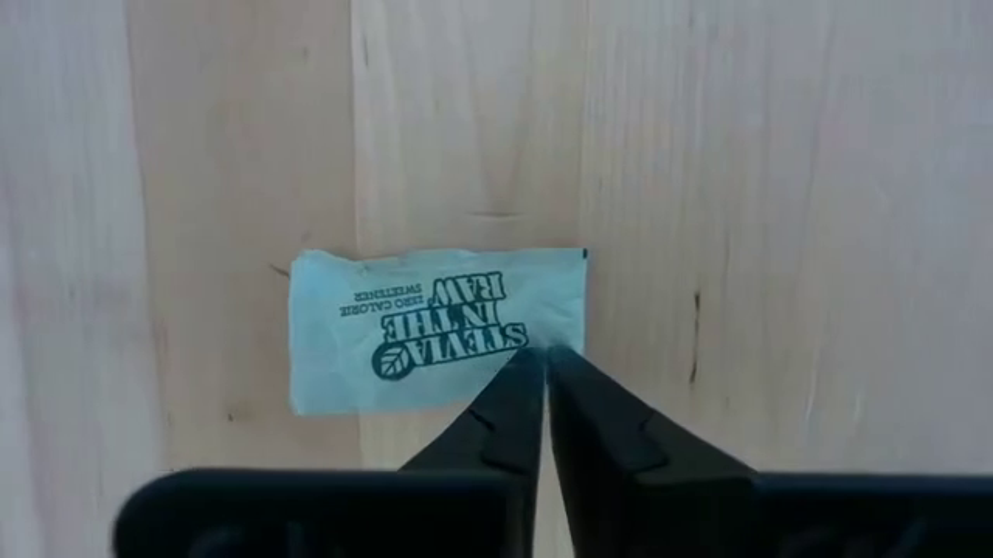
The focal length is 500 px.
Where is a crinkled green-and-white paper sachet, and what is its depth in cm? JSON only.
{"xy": [411, 323], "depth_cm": 10.0}
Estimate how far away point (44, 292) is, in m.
0.107
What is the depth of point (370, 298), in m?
0.100
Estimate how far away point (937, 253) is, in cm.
9.2
